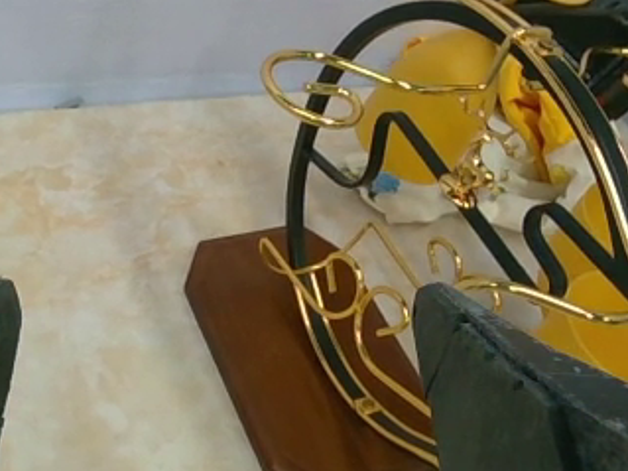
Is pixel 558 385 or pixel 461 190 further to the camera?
pixel 461 190

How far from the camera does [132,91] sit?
691 millimetres

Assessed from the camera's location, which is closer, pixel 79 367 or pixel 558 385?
pixel 558 385

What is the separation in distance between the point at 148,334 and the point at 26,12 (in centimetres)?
28.6

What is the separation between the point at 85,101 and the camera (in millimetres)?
670

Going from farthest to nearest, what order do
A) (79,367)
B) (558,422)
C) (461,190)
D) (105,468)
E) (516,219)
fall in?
(516,219), (79,367), (105,468), (461,190), (558,422)

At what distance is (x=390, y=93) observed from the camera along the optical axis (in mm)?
567

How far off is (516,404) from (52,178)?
0.547 m

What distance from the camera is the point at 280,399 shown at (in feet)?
1.684

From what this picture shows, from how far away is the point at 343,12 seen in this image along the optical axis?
751 millimetres

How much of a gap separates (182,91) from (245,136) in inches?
3.11

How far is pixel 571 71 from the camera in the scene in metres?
0.340

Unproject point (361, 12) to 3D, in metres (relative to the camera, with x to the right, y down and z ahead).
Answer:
(0.045, -0.219, 0.761)

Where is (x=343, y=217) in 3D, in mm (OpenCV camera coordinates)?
(23, -16, 664)

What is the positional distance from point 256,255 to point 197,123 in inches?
6.45

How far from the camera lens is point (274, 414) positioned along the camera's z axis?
50.5 centimetres

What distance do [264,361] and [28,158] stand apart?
0.835 ft

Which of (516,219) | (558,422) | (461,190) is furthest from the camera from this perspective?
(516,219)

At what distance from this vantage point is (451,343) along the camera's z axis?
0.429 feet

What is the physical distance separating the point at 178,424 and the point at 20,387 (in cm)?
10.4

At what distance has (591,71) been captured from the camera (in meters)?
0.479

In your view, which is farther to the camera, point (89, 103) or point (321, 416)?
point (89, 103)

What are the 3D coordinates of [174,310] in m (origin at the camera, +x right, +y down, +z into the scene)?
(-0.102, 0.054, 0.550)
